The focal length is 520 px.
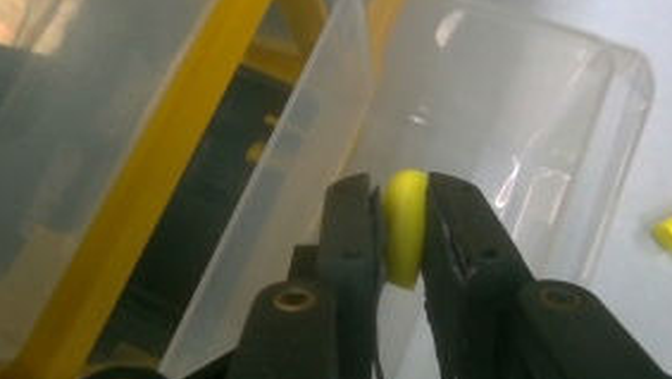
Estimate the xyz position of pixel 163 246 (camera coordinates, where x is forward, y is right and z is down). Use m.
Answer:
(0.213, -0.071, 0.024)

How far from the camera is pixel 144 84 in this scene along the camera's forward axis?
0.11 meters

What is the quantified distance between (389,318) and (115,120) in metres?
0.14

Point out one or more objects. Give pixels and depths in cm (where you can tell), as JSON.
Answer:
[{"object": "small yellow earplug", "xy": [403, 225], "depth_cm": 9.3}, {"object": "clear drawer", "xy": [511, 139]}]

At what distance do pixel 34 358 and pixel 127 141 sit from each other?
0.146 feet

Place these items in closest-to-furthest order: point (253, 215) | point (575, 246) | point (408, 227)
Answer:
point (408, 227) < point (253, 215) < point (575, 246)

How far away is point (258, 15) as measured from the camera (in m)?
0.12

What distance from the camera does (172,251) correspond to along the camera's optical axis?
0.21 meters

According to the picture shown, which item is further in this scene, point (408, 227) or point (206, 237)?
point (206, 237)

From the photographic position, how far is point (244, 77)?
21.8 cm

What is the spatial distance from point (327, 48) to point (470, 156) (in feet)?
0.34

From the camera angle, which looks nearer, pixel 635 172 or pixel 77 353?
pixel 77 353

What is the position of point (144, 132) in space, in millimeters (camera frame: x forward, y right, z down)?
(108, -40, -12)

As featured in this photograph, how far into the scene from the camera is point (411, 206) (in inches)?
3.64

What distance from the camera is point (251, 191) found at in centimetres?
12.4

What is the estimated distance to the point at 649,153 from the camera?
0.21 m

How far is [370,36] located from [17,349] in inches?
4.89

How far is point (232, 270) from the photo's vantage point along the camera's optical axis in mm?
132
